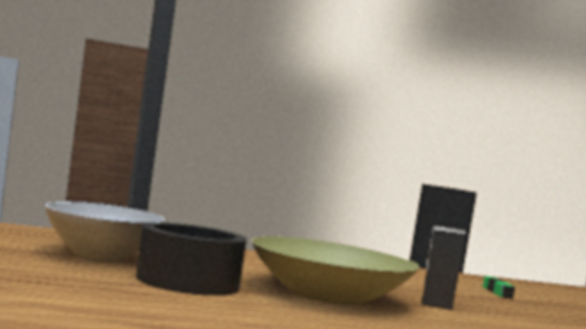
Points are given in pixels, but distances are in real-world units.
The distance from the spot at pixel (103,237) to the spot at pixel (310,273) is 8 inches.
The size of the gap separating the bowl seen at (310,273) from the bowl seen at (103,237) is 4 inches.
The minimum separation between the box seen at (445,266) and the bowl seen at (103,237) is 10 inches.
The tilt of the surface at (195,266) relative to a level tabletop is 90 deg.
